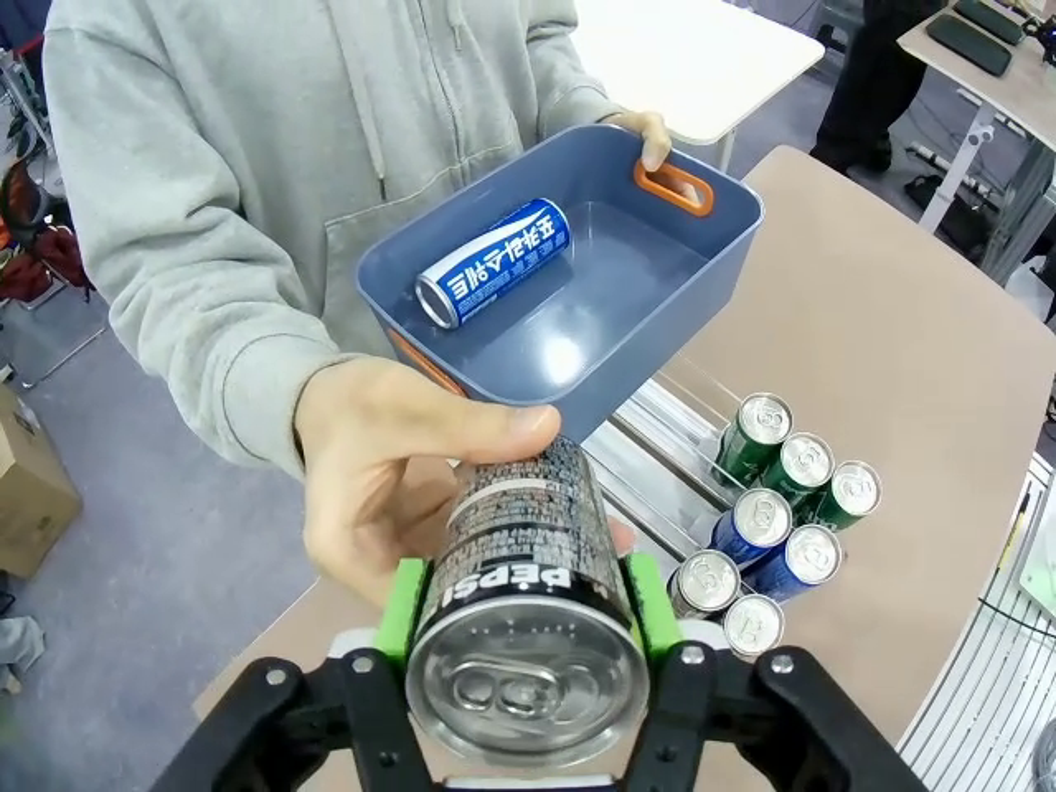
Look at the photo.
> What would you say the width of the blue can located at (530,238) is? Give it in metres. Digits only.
0.050
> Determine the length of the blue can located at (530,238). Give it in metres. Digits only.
0.140
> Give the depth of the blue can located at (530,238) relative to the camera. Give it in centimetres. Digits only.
46.7
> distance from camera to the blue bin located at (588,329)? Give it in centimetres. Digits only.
47.4
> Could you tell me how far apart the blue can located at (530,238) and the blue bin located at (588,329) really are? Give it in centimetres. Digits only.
8.7
